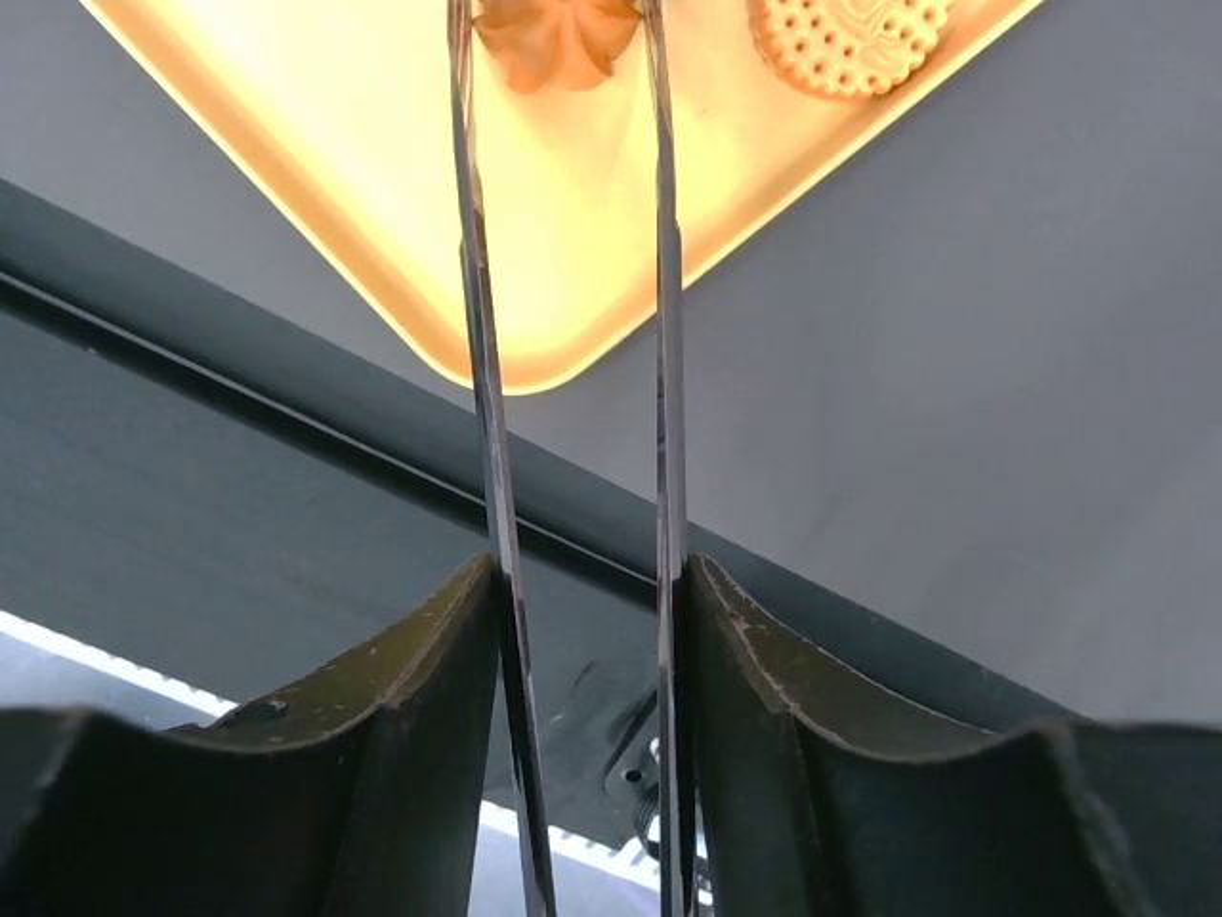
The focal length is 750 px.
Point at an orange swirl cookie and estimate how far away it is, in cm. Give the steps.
Pixel: (837, 48)
Opposite edges: (760, 49), (930, 49)
Size in pixels = 930 - 760 = 170 px
Actual size ≈ 4.1 cm
Depth = focal length · actual size / size in pixels = 750 · 4.1 / 170 = 18.1 cm
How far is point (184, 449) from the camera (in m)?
0.25
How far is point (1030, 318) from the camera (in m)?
0.22
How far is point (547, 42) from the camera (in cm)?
18.4
